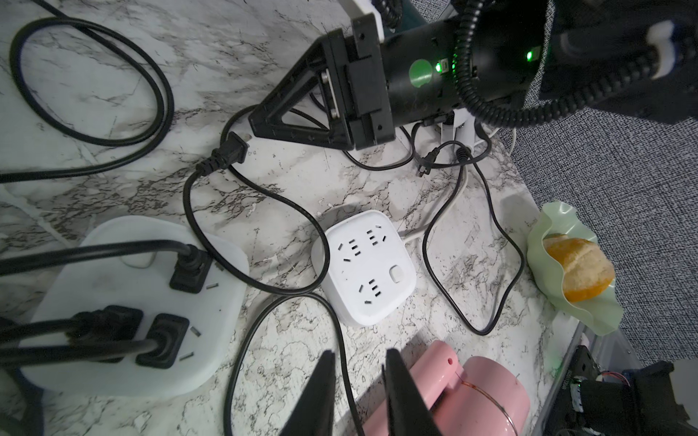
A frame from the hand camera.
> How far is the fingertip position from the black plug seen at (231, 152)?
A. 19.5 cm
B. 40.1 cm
A
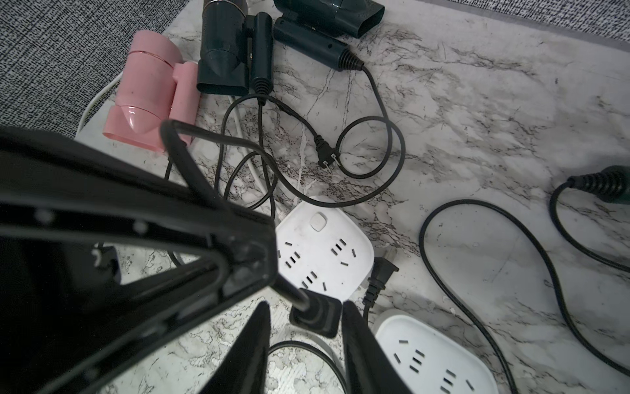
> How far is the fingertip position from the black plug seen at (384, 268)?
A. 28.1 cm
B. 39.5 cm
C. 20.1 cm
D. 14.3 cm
D
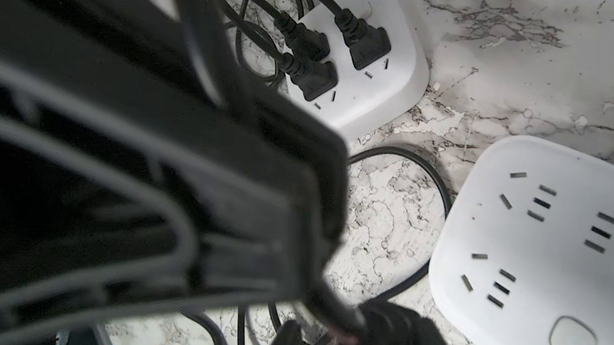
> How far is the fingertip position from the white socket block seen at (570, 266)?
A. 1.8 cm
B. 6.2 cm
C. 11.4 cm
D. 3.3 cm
C
